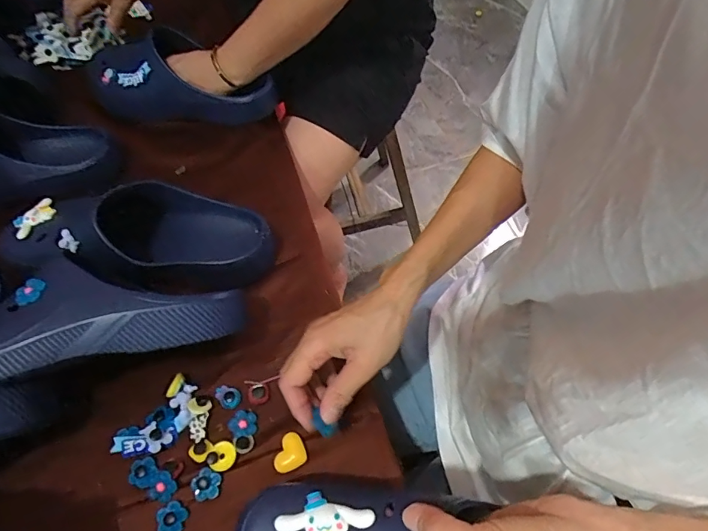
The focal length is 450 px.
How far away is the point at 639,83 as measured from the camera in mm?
216

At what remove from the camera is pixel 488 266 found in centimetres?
57.8

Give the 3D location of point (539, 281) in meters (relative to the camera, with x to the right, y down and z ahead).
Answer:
(0.131, 0.011, 0.318)

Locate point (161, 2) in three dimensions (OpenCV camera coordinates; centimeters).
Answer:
(-35.7, -48.7, 83.8)

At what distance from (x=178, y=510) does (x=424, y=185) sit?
1241 mm

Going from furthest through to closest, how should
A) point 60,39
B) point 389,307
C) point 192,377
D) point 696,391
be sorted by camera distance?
point 60,39 → point 192,377 → point 389,307 → point 696,391

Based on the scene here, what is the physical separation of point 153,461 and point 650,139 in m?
0.44

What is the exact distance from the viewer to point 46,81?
697mm

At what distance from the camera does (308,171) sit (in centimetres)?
69.5

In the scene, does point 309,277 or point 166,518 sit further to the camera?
point 309,277

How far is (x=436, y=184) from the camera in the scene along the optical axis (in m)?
1.48

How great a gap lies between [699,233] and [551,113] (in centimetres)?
18.0

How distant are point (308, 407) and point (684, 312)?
0.861 ft

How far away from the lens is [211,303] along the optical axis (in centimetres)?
39.9

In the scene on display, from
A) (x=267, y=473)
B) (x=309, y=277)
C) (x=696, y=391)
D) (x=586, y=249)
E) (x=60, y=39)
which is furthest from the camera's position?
(x=60, y=39)

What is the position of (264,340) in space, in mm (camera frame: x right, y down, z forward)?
(-92, 77, 466)

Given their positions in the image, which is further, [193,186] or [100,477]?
[193,186]

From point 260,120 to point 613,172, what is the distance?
543 millimetres

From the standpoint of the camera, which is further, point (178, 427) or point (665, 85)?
point (178, 427)

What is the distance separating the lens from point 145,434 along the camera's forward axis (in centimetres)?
41.1

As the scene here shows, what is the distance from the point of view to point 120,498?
397mm

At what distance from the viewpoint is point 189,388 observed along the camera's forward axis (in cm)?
44.0

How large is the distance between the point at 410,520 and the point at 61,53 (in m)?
0.93
